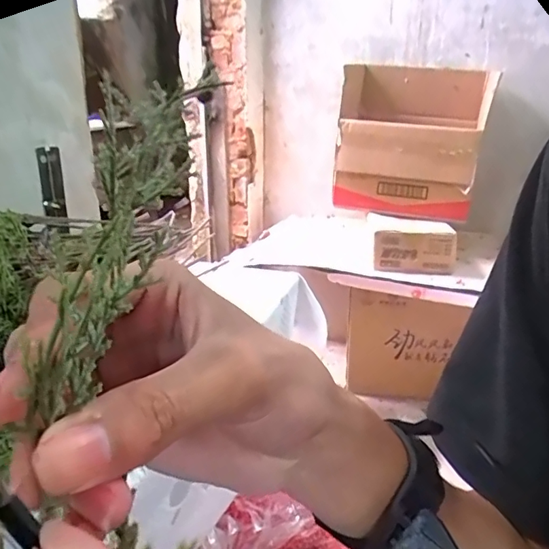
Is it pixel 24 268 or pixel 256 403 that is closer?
pixel 256 403

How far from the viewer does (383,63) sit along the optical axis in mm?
1613

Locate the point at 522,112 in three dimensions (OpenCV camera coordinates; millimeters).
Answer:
(740, -484, 1519)

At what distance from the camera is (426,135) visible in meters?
1.437

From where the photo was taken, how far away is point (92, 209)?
100.9 cm

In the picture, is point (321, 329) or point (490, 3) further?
point (490, 3)

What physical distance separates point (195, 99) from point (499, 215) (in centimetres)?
108.3

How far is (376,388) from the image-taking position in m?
1.638

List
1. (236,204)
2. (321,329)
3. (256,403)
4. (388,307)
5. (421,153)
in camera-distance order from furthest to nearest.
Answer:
(236,204) > (388,307) > (421,153) > (321,329) > (256,403)

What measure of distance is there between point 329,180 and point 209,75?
54.7 cm

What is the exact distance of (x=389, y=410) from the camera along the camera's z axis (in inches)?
64.53

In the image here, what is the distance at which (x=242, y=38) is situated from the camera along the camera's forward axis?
159.5cm

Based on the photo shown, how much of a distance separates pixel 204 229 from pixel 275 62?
817mm

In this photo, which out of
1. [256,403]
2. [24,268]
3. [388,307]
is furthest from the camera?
[388,307]

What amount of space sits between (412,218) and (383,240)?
18.0 centimetres

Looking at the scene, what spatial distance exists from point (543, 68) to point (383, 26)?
1.607 ft

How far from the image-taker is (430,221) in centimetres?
147.5

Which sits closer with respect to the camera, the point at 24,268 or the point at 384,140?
the point at 24,268

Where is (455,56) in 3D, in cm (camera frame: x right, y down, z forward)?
(55.8, -67.3, 156.6)

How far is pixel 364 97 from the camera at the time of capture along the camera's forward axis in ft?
5.364

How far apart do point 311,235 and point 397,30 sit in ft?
2.316

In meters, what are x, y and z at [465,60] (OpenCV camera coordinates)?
(0.585, -0.656, 1.562)

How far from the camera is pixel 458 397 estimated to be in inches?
13.76
